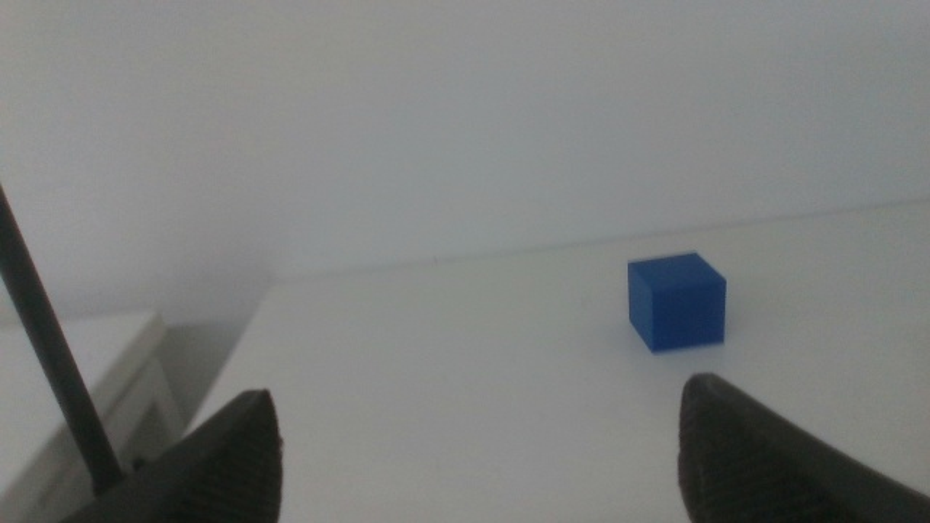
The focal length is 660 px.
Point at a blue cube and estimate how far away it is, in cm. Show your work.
Pixel: (676, 284)
Edge pixels: (629, 309), (724, 295)
Size in pixels = sqrt((724 - 629)^2 + (309 - 295)^2) = 96 px
Physical size: about 6.4 cm
Distance from the camera = focal length * physical size / size in pixels = 660 * 6.4 / 96 = 44.0 cm
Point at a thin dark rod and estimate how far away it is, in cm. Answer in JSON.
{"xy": [21, 276], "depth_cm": 36.3}
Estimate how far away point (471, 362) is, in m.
0.462
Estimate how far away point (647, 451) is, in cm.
35.9
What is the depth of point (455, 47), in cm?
55.4
